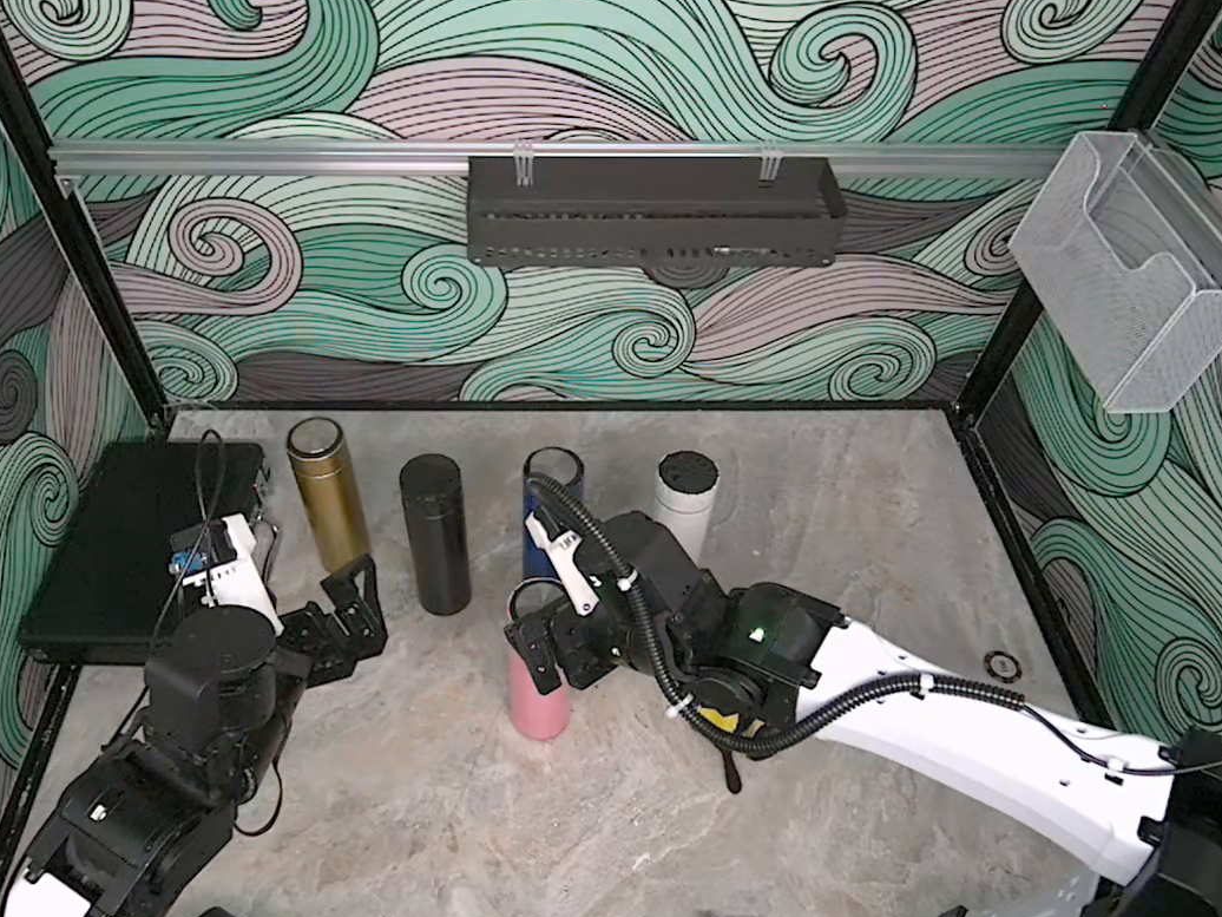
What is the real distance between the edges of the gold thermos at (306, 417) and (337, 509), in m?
0.109
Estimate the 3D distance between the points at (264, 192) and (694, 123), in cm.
50.9
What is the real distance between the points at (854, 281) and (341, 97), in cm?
67.6
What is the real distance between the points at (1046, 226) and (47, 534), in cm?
122.3
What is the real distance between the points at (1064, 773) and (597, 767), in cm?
52.2
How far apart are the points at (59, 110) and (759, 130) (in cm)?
77.8
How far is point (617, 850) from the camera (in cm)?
84.5
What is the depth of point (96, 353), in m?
1.126
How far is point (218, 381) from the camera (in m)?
1.257
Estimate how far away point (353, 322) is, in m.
1.182
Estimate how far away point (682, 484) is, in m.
0.859
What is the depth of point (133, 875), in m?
0.457
